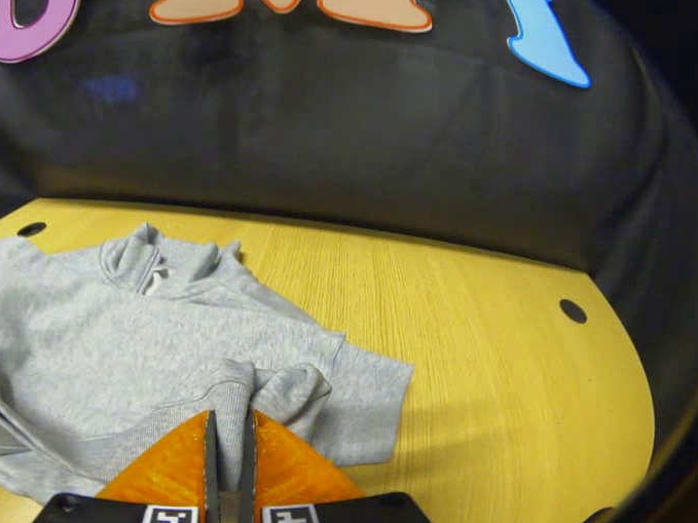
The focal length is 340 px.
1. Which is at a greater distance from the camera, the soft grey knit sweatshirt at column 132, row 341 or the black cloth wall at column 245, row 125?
The more distant is the black cloth wall.
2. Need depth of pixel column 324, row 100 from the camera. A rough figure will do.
The camera is 39 cm from pixel column 324, row 100.
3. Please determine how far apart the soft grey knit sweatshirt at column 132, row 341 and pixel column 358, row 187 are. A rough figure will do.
Around 36 cm.
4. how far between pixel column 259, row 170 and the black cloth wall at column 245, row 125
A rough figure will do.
It's about 8 cm.
